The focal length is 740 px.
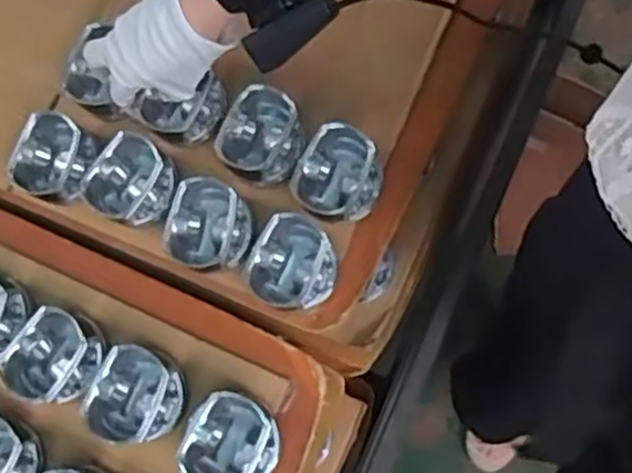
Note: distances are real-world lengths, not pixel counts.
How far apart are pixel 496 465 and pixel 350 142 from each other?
2.744 ft

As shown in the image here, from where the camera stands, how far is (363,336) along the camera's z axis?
2.219 feet

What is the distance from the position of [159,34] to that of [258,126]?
5.19 inches

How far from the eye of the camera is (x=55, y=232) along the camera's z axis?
26.43 inches

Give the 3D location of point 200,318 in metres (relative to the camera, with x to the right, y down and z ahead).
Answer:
(-0.098, 0.070, 0.626)

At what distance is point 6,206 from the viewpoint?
2.260 ft

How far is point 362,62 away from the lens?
0.687 m

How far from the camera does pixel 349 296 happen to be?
24.97 inches

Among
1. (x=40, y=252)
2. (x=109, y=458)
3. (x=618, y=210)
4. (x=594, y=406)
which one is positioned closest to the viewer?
(x=618, y=210)

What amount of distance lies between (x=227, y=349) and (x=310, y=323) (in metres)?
0.073

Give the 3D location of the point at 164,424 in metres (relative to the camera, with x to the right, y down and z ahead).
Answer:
(-0.120, 0.149, 0.580)

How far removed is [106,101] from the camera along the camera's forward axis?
0.686 metres

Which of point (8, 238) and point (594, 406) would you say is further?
point (8, 238)

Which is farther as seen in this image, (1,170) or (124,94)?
(1,170)

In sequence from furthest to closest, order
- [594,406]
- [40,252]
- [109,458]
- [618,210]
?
1. [40,252]
2. [109,458]
3. [594,406]
4. [618,210]

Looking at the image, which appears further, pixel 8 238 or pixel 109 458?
pixel 8 238

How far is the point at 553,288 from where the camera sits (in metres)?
0.521

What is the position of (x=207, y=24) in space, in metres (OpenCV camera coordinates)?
(-0.079, -0.154, 0.548)

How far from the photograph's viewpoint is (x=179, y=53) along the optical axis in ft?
1.858

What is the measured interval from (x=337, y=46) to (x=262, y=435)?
349 millimetres

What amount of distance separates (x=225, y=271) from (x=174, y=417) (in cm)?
13.2

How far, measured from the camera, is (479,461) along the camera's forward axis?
1.282 m
